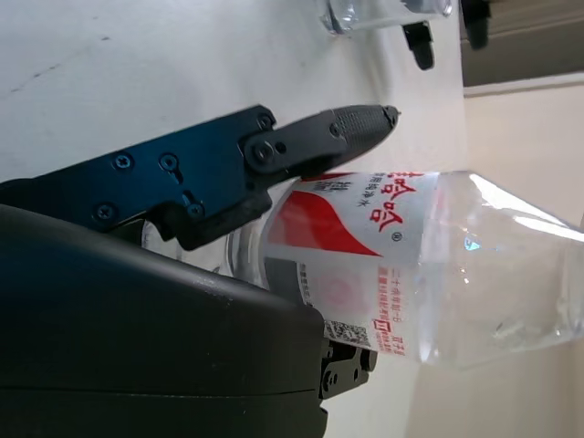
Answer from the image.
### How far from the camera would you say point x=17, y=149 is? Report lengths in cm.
approx. 11.1 centimetres

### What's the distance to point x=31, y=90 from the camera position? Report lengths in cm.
approx. 11.4 centimetres

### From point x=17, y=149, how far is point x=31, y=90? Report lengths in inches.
approx. 0.8 inches

